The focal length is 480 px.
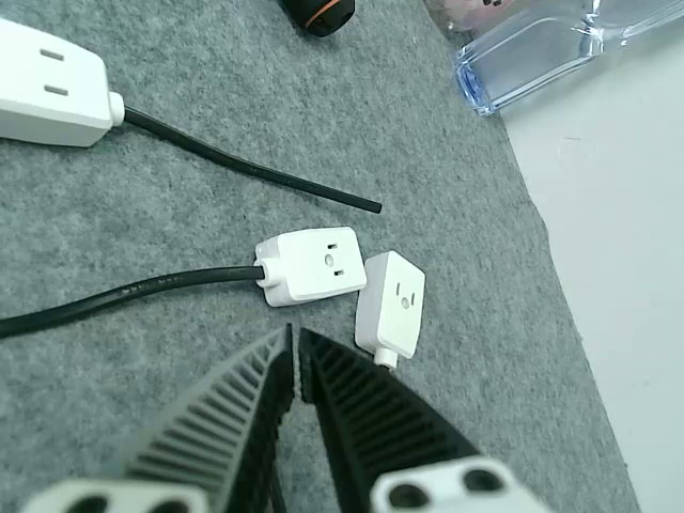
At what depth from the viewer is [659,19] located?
34.0cm

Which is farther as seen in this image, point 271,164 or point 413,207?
point 413,207

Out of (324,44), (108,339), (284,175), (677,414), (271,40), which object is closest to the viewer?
(108,339)

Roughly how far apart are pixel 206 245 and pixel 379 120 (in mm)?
155

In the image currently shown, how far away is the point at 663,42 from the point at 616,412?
30.6 centimetres

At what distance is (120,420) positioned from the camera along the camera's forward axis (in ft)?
0.483

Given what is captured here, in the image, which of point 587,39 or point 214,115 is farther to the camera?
point 587,39

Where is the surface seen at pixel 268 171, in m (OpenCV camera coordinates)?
(-0.031, -0.038, 0.209)

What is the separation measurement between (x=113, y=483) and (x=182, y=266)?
0.109 metres

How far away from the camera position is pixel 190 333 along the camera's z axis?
0.171m

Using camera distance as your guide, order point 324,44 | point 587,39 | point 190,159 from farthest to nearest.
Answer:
point 587,39
point 324,44
point 190,159

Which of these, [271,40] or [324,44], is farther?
[324,44]

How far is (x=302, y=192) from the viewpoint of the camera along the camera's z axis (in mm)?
229

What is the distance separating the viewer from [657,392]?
407 mm

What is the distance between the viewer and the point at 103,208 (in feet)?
0.528

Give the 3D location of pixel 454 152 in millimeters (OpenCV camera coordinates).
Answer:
(85, -78, 356)

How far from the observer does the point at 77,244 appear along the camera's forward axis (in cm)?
15.2

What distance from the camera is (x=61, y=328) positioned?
0.143 m

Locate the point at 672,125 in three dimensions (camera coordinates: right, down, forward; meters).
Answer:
(0.253, -0.101, 0.367)

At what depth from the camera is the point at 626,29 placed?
34.7 cm

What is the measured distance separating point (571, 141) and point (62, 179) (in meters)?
0.392

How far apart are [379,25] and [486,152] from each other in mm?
136
